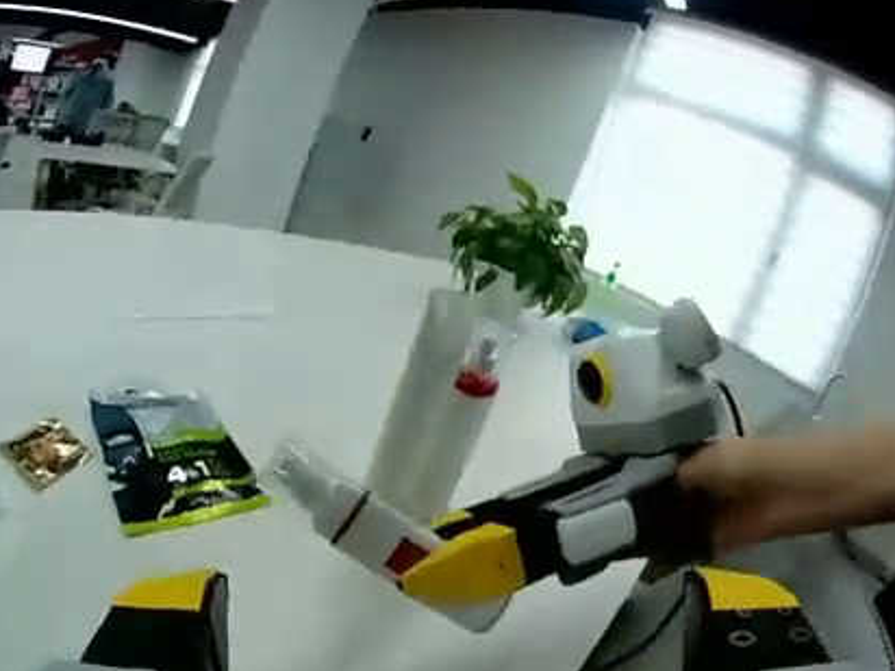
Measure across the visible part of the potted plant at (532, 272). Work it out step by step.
Actual size ≈ 30.3 cm
Endpoints: (492, 208), (557, 311)
Apparent size = √((557 − 492)² + (311 − 208)²) = 122 px
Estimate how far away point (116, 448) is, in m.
0.28
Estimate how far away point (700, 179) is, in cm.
213.9
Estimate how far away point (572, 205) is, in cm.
253.8
